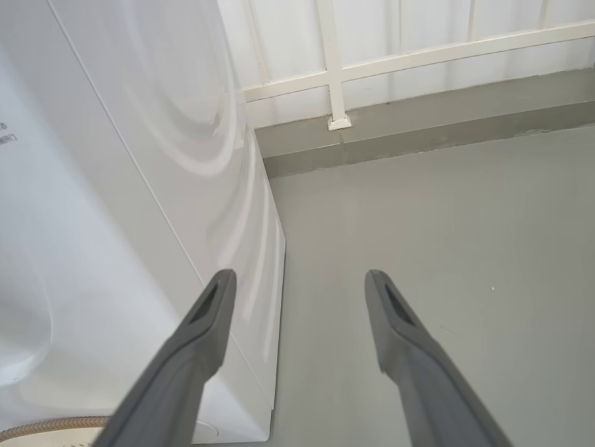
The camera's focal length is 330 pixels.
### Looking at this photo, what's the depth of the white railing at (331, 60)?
100.9 cm

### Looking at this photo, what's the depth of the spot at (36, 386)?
32.0 cm

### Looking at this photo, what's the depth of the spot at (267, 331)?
48.6 cm

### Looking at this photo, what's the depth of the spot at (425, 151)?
99.2 cm

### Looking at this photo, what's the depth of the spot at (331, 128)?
107.9 cm

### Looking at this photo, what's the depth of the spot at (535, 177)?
77.5 cm

